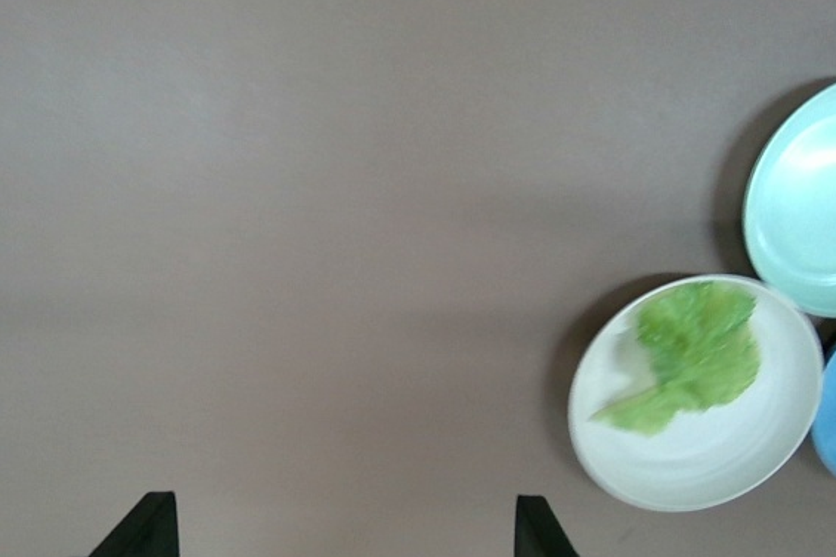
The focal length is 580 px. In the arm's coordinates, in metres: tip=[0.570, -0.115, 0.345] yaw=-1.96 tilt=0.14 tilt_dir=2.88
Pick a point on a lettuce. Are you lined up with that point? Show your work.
Lettuce: pixel (694, 334)
Where the gripper would land: (362, 291)
Error right in the image ~ 0.291 m
Error up in the image ~ -0.040 m
Image right, in the arm's axes = (cos(yaw), sin(yaw)) = (cos(-1.96), sin(-1.96)) = (-0.379, -0.925)
Image up, in the arm's axes = (-sin(yaw), cos(yaw)) = (0.925, -0.379)
Move = error right * image right + error up * image up = 0.291 * (-0.379, -0.925) + (-0.040) * (0.925, -0.379) = (-0.147, -0.254) m
Goal = tip + move = (0.570, -0.115) + (-0.147, -0.254) = (0.423, -0.369) m
Length of the move = sqrt((-0.147)**2 + (-0.254)**2) = 0.293 m
Lined up (within 0.02 m)? 0.293 >= 0.02, so no
